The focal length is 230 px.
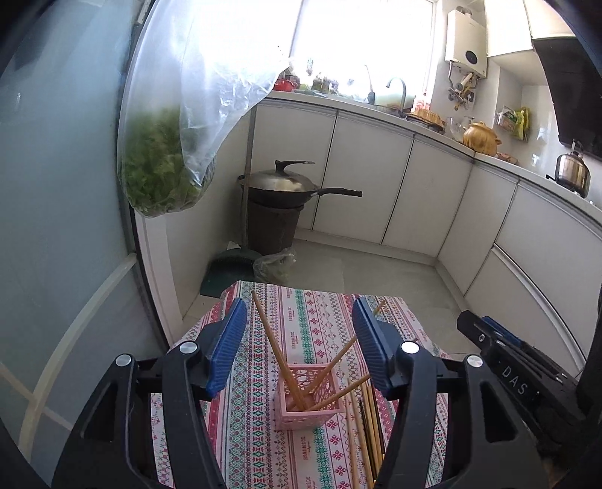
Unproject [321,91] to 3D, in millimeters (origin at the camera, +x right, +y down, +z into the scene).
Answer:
(142, -1093, 1372)

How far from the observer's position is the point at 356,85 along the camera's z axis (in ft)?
4.409

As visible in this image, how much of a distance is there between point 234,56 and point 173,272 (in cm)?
60.1

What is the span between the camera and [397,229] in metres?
1.229

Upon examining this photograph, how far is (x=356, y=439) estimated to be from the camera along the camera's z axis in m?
0.266

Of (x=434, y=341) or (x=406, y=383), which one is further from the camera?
(x=434, y=341)

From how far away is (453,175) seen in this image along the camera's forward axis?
103.2 cm

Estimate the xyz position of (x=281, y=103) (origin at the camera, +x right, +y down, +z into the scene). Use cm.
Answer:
(-9.0, -68.0, 95.3)

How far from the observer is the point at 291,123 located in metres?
0.999

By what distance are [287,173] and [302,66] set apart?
104.5 centimetres

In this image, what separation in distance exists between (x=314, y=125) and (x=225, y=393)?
1081mm

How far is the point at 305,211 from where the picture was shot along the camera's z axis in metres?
1.222

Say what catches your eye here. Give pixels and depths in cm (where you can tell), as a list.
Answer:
- dark bin [272, 227]: 97.7 cm
- patterned tablecloth [320, 312]: 50.8 cm
- pink lattice holder [309, 399]
- green dustpan [230, 263]: 93.3 cm

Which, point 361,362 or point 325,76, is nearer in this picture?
point 361,362

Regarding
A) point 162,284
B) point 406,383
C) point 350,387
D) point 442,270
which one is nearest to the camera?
point 406,383

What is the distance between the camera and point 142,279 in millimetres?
300

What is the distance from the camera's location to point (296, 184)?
901 millimetres

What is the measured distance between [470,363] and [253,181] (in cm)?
91.0
